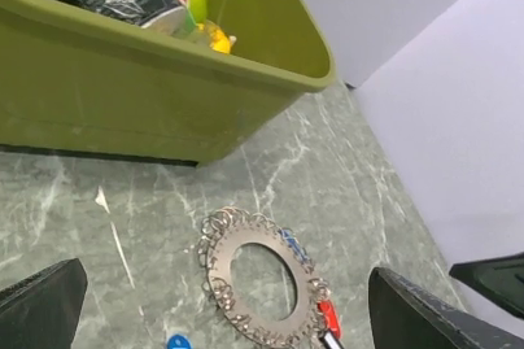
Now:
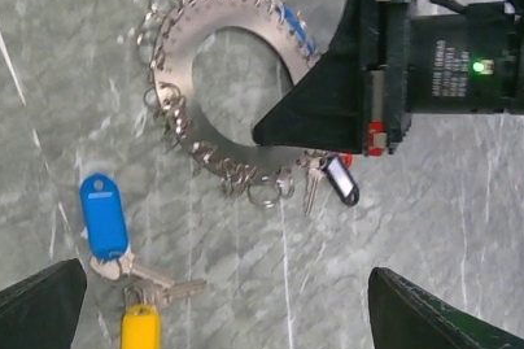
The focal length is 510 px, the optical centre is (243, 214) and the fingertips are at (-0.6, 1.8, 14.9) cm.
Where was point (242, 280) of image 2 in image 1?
out of view
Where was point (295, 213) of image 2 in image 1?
out of view
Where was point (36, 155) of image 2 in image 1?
[141, 321]
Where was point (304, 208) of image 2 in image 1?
out of view
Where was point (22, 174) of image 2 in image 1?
[133, 333]
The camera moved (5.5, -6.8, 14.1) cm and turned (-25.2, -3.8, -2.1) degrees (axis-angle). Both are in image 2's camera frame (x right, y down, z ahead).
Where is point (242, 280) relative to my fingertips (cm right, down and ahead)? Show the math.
In image 1: out of view, so can't triangulate
Estimated depth ≈ 33.0 cm
Right of the camera = (x - centre x) · depth / focal length = (242 - 243) · 33.0 / 510 = -0.1 cm
Down from the camera = (y - centre y) · depth / focal length = (280 - 214) · 33.0 / 510 = 4.3 cm
Offset = (right, down, depth) - fingertips = (-0.1, 4.3, 33.0) - (-0.6, 1.8, 14.9) = (0.5, 2.5, 18.1) cm
If I closed now, would that point be between the fingertips? no
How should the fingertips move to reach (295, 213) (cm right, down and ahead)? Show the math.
In image 1: out of view, so can't triangulate
Estimated depth ≈ 36.7 cm
Right of the camera = (x - centre x) · depth / focal length = (295 - 243) · 36.7 / 510 = 3.7 cm
Down from the camera = (y - centre y) · depth / focal length = (213 - 214) · 36.7 / 510 = -0.1 cm
Offset = (right, down, depth) - fingertips = (3.7, -0.1, 36.7) - (-0.6, 1.8, 14.9) = (4.3, -1.9, 21.8) cm
If I closed now, would that point be between the fingertips? no
